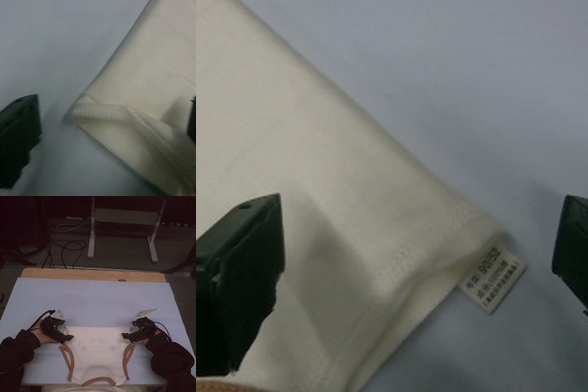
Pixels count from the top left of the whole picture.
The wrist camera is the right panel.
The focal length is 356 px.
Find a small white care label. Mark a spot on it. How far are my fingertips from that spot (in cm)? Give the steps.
Where the fingertips would meet: at (411, 216), depth ≈ 11.2 cm
Small white care label: at (492, 281), depth ≈ 10.9 cm
Ahead = object depth − fingertip depth = 10.9 − 11.2 = -0.3 cm
Right of the fingertips ≈ 2.5 cm
Down from the fingertips ≈ 2.0 cm
Total distance = √(ahead² + right² + down²) = √((-0.3)² + 2.5² + 2.0²) = 3.2 cm
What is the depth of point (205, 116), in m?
0.143
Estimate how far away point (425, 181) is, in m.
0.123
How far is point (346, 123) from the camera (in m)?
0.135
